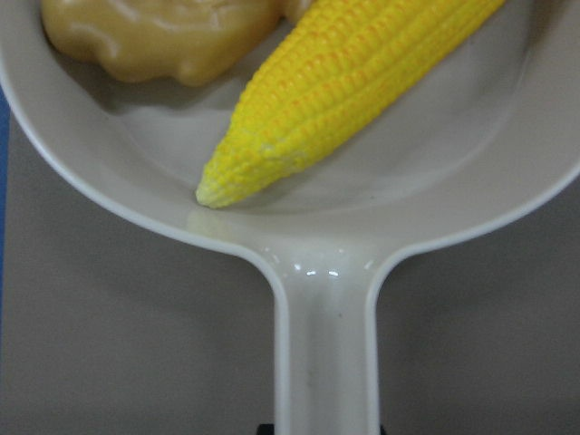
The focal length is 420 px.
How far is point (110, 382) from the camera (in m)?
0.184
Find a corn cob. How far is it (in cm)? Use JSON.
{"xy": [353, 53], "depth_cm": 15.8}
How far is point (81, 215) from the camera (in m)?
0.185
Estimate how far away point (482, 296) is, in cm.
19.0
